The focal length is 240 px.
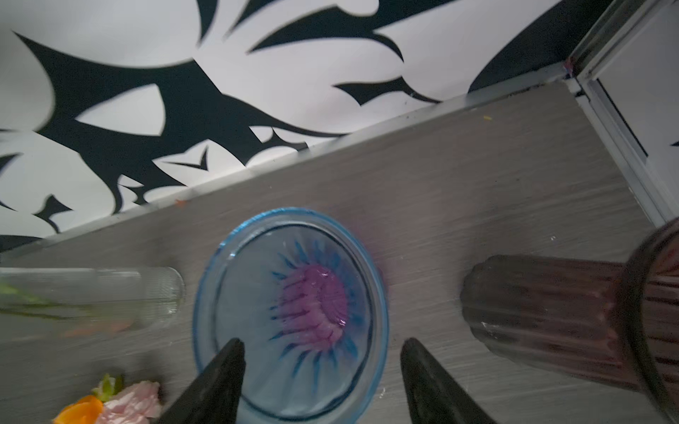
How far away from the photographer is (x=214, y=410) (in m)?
0.06

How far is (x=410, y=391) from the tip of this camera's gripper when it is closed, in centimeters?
3.5

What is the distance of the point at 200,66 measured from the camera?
0.867 feet

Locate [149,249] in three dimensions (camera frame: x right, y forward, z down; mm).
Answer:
(-312, 425, 60)

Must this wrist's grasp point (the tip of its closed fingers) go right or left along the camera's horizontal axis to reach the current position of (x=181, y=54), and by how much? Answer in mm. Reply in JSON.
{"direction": "left", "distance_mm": 147}

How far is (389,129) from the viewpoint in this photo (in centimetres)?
38.1

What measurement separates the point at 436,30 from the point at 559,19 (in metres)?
0.16

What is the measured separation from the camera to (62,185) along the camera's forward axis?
0.39 metres

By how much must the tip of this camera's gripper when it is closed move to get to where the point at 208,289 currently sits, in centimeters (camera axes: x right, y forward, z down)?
(-6.2, 3.5, -1.2)

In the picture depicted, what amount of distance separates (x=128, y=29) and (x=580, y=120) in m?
0.53

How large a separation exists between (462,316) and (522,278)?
0.12 meters

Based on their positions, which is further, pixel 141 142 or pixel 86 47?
pixel 141 142

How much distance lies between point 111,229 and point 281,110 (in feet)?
1.33

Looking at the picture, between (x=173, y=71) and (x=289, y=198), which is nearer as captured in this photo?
(x=173, y=71)

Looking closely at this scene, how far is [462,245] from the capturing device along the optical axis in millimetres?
306

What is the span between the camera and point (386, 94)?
13.69 inches

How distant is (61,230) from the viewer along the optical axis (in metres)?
0.51

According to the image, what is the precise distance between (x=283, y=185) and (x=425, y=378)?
13.64 inches

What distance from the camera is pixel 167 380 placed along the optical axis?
0.35 meters

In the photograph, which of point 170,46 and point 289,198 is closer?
point 170,46

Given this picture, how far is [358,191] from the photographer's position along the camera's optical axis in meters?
0.36

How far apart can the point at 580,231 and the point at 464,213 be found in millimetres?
123

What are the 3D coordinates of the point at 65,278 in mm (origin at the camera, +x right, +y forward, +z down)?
(-280, 258, 65)

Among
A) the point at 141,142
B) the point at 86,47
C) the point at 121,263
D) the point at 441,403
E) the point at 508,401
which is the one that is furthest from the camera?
the point at 121,263

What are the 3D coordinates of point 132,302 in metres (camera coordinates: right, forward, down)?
(-0.247, 0.308, 0.107)

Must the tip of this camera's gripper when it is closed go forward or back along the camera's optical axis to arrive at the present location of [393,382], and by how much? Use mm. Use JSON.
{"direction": "forward", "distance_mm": 191}

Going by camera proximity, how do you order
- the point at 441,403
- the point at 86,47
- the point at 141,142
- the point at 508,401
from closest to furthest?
1. the point at 441,403
2. the point at 86,47
3. the point at 508,401
4. the point at 141,142
